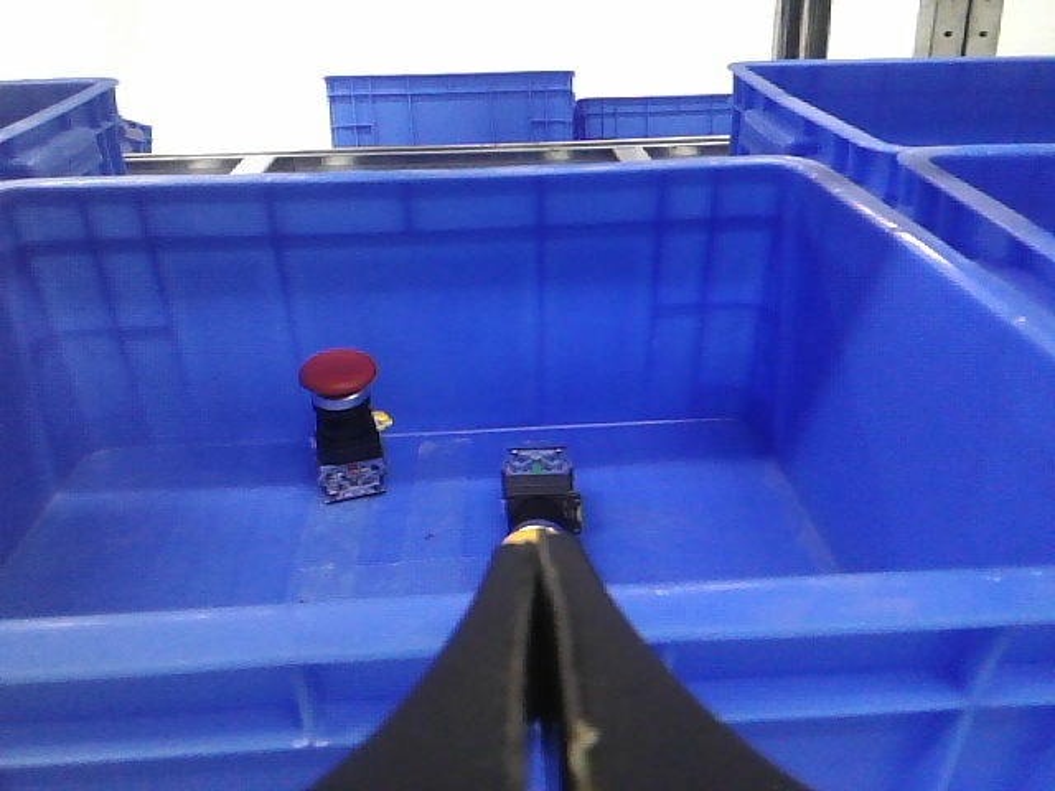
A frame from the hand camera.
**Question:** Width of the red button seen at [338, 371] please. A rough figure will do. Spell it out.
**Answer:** Four centimetres

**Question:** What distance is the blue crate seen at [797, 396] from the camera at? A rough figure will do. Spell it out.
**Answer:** Forty-one centimetres

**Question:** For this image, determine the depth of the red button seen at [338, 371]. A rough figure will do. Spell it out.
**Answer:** Thirty-nine centimetres

